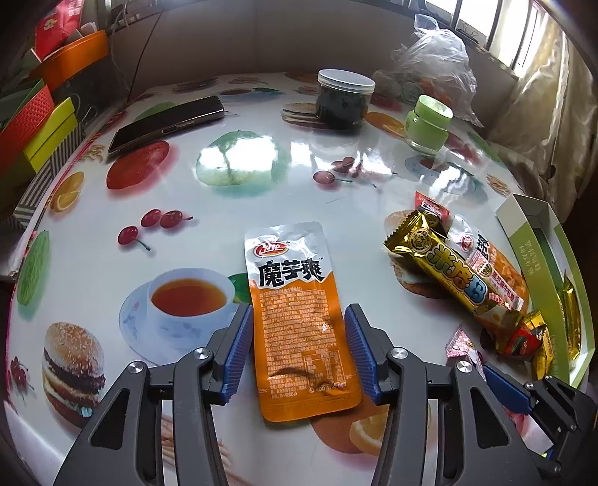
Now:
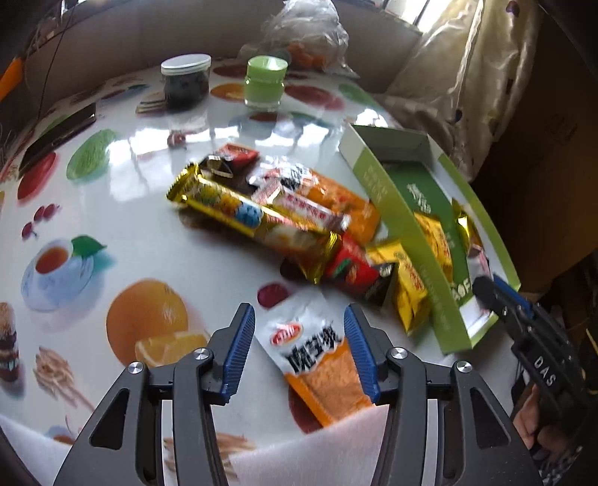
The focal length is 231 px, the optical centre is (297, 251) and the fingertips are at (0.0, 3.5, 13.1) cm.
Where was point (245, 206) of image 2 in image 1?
[474, 281]
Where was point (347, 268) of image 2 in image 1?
[521, 341]
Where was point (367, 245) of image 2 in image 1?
[525, 316]
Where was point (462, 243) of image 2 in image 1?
[565, 309]
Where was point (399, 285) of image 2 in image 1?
[542, 351]
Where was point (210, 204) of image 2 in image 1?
[443, 270]
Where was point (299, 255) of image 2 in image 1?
[499, 331]
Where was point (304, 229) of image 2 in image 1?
[509, 310]
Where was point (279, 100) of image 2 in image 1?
[441, 148]
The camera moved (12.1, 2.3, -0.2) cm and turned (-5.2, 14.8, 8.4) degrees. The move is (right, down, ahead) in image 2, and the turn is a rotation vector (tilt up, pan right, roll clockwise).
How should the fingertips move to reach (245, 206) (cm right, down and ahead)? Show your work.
Same point in image 1: (474, 281)
Lens distortion: too large to triangulate
Depth ≈ 15.1 cm
Right of the camera = (x - centre x) × depth / focal length = (245 - 297) × 15.1 / 231 = -3.4 cm
Down from the camera = (y - centre y) × depth / focal length = (206 - 251) × 15.1 / 231 = -2.9 cm
From the fingertips = (right, down, depth) - fingertips = (-3.4, -2.9, 15.1) - (0.0, 3.5, 13.1) = (-3.4, -6.4, 2.0) cm
Would closing now pinch that exact spot? no
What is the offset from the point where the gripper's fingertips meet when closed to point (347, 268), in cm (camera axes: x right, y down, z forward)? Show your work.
Same point in image 1: (521, 341)
Lens distortion: too large to triangulate
Depth ≈ 15.7 cm
Right of the camera = (x - centre x) × depth / focal length = (347 - 297) × 15.7 / 231 = 3.4 cm
Down from the camera = (y - centre y) × depth / focal length = (268 - 251) × 15.7 / 231 = 1.2 cm
From the fingertips = (right, down, depth) - fingertips = (3.4, 1.2, 15.7) - (0.0, 3.5, 13.1) = (3.4, -2.3, 2.6) cm
Would closing now pinch that exact spot? no
